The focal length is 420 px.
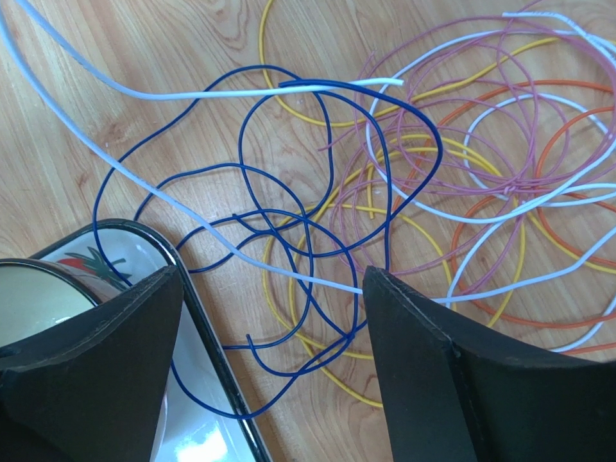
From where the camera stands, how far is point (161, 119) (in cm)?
23.8

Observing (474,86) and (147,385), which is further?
(474,86)

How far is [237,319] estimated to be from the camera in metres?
0.225

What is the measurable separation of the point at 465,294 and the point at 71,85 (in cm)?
26.0

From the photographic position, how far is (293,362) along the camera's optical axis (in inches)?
8.66

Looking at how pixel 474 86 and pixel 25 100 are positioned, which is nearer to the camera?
pixel 474 86

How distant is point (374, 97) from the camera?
21.5 centimetres

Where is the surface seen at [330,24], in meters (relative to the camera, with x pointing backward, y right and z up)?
(-0.230, 0.012, 0.115)

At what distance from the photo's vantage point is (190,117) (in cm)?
23.6

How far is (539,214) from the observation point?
0.688 feet

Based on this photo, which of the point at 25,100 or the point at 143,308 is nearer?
the point at 143,308

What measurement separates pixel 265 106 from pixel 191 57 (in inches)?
2.21

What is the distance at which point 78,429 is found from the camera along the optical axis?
0.230ft

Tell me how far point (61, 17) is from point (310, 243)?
0.217 m

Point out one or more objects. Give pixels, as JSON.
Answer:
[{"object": "dark blue cable", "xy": [292, 192]}]

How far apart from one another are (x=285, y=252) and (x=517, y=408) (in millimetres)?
172

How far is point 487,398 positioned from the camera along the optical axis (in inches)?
2.55

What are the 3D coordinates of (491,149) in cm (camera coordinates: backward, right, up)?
(-21.6, 9.2, 4.1)
